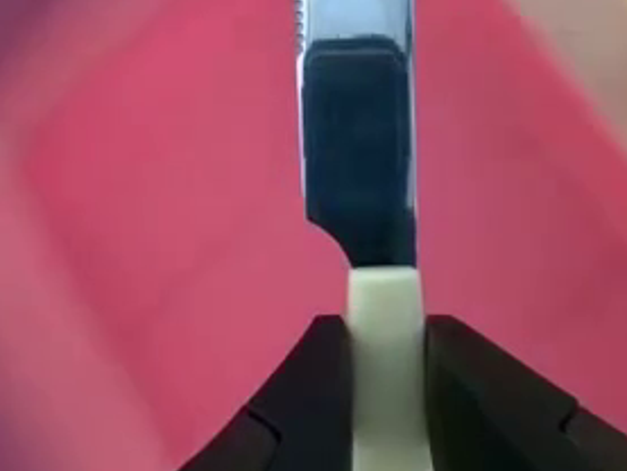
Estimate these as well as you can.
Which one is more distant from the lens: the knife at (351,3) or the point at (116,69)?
point at (116,69)
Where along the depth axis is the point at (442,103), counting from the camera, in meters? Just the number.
0.212
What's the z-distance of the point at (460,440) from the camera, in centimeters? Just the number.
8.4
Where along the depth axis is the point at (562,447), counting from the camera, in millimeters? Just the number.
67
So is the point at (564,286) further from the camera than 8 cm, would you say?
Yes
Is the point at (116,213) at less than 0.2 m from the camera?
No
